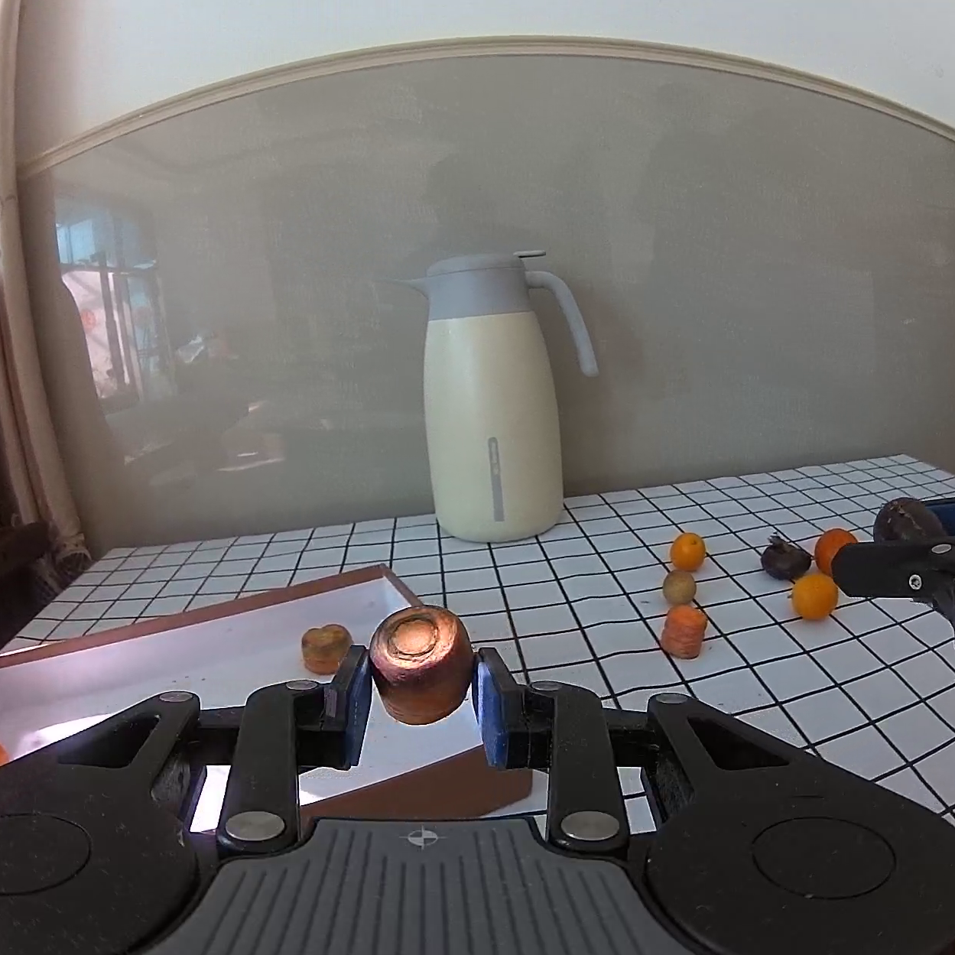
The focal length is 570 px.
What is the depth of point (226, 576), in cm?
55.6
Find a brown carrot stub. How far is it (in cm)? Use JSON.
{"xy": [684, 625], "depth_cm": 33.8}
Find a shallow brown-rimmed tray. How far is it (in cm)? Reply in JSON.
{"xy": [30, 697], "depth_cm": 34.2}
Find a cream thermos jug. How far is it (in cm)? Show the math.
Position in the image: (489, 387)
Endpoints: (490, 254), (529, 535)
Span in the image = sqrt((529 - 490)^2 + (535 - 254)^2) = 284 px
Physical span: about 27.0 cm
Distance from the camera = focal length * physical span / span in the image = 570 * 27.0 / 284 = 54.2 cm
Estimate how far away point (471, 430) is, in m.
0.520
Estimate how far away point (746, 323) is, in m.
0.610
